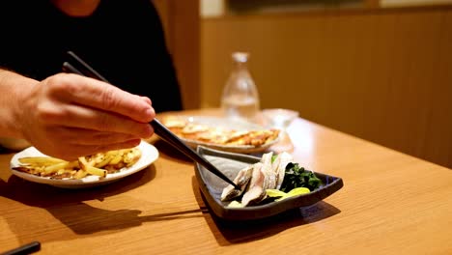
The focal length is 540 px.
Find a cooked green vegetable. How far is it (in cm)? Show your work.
Position in the image: (299, 179)
Edge pixels: (284, 176), (322, 183)
Size in the image = √((322 - 284)² + (183 - 176)²) = 39 px
True size ≈ 4.3 cm
Depth = focal length × true size / size in the image = 540 × 4.3 / 39 = 59.5 cm
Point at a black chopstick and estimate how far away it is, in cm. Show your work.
Position in the image: (154, 123)
Edge pixels: (69, 53), (239, 188)
Size in the image = √((239 - 69)² + (188 - 53)²) = 217 px
True size ≈ 22.9 cm
Depth = focal length × true size / size in the image = 540 × 22.9 / 217 = 57.0 cm
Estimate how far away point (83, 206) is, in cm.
60.1
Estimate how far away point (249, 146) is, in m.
0.752
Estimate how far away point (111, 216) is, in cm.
57.8
